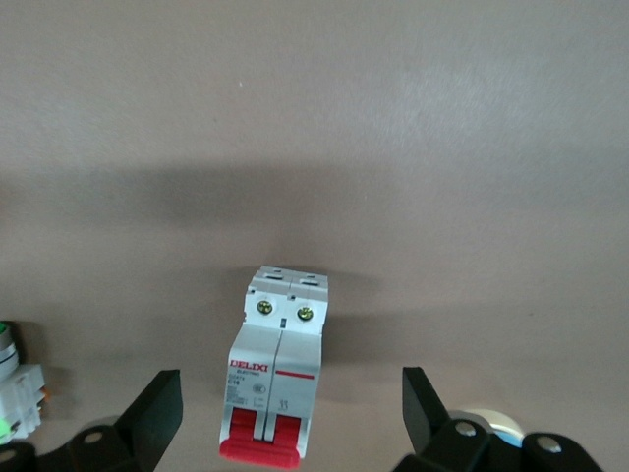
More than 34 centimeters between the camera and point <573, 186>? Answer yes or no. no
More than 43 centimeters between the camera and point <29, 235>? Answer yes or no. no
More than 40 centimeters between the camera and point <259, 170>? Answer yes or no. no
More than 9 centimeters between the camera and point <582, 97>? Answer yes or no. yes
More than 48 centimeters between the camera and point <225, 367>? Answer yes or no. no
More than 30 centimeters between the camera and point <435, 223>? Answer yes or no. no
